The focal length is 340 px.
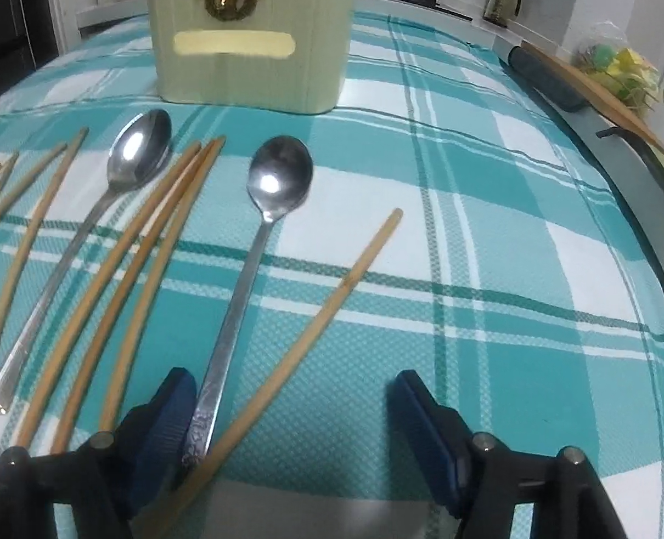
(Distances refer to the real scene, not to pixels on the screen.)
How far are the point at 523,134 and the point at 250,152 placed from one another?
0.286 meters

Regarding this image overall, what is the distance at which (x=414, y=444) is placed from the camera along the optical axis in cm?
9.4

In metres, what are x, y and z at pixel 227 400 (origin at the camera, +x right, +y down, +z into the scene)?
(-0.037, 0.047, 0.110)

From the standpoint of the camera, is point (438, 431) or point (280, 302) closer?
point (438, 431)

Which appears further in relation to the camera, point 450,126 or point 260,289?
point 450,126

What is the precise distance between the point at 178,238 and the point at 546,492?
17.5 cm

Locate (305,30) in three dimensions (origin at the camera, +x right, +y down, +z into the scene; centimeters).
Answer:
(-1.3, -16.3, 18.8)

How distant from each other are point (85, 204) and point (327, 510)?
0.648ft

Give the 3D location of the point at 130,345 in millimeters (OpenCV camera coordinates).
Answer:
(-78, 30, 113)

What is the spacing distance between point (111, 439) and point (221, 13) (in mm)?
249

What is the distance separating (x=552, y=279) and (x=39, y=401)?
0.875 ft

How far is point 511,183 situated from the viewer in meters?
0.229

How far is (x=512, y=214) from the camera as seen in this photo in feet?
0.670

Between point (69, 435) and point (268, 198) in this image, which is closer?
point (69, 435)

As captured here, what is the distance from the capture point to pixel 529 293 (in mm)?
163

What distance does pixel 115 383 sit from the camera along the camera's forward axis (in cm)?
10.2

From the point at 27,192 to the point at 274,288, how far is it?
0.644ft

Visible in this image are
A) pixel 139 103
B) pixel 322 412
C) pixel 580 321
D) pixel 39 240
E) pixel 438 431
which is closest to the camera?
pixel 438 431

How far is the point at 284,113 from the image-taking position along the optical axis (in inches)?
9.46

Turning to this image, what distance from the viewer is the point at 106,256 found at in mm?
135

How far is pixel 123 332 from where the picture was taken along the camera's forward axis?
0.385 feet

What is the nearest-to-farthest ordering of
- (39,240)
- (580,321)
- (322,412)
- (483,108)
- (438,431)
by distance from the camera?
(438,431)
(322,412)
(39,240)
(580,321)
(483,108)

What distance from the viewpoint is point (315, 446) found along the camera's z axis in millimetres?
106
